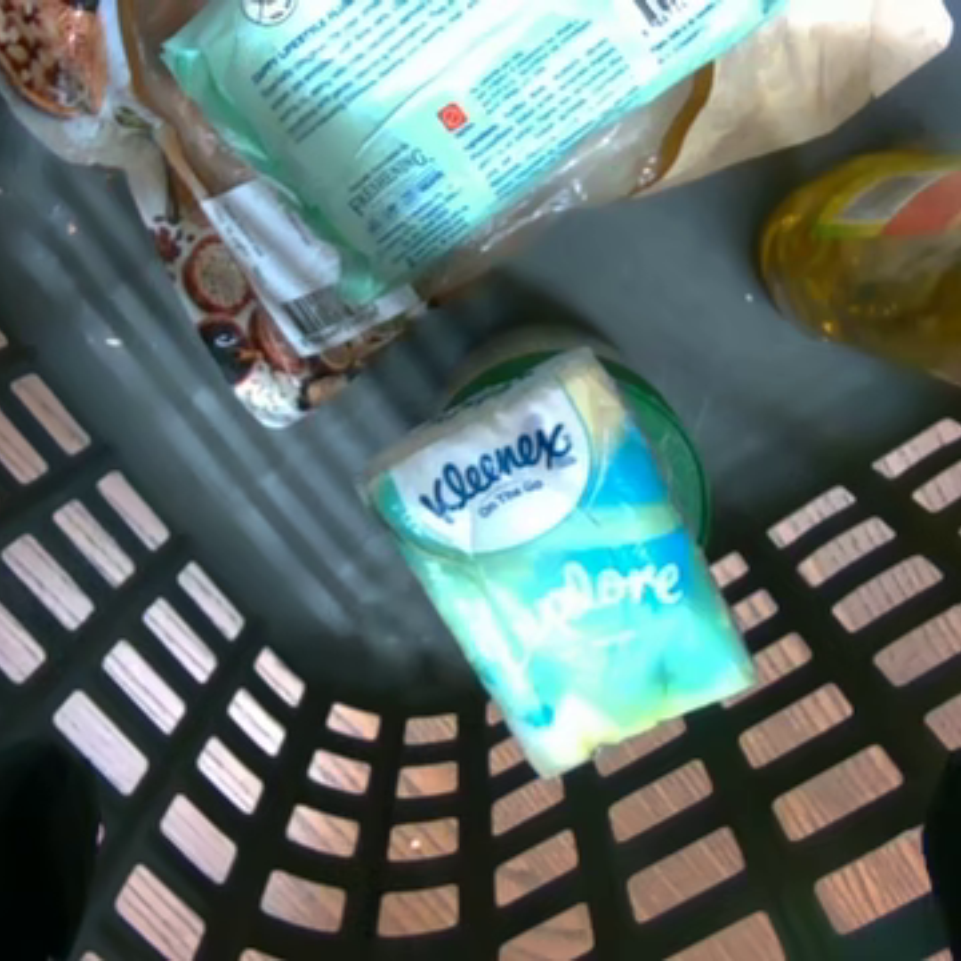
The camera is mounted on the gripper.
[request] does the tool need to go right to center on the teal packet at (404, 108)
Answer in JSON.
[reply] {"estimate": false}
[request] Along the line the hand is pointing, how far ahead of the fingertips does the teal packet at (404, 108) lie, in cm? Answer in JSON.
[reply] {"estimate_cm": 13.7}
